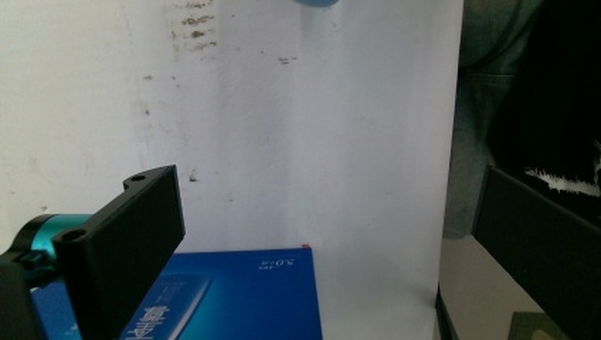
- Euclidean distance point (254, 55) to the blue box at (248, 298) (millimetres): 210
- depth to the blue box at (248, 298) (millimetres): 248
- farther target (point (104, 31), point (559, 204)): point (104, 31)
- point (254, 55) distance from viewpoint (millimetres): 279
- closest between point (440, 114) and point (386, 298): point (440, 114)
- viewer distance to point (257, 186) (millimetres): 310
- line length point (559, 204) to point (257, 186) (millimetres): 261
